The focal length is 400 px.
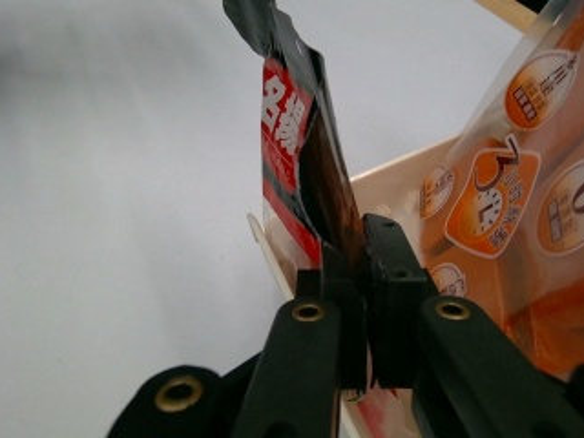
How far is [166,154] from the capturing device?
1.061 feet

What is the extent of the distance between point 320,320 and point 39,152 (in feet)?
1.131

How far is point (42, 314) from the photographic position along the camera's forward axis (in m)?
0.253

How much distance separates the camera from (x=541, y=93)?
16.4 centimetres

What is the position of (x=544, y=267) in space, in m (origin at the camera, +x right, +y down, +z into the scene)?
(0.087, 0.017, 0.130)

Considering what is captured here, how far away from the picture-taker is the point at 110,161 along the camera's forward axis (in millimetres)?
323

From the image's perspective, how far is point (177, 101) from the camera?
0.359 metres

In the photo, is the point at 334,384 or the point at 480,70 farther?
the point at 480,70

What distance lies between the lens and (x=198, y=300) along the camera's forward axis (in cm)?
25.0

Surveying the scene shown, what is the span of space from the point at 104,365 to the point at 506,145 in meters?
0.242

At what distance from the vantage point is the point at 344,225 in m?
0.099

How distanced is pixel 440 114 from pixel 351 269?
0.284 metres

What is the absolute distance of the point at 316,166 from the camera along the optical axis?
3.79 inches

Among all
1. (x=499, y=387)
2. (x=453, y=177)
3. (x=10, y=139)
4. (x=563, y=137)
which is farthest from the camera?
(x=10, y=139)

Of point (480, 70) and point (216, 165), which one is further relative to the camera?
point (480, 70)

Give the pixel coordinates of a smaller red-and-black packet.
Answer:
[291,156]

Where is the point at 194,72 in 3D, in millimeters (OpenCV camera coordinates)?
(-91, -139, 383)

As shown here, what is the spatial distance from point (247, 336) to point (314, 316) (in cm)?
17.5
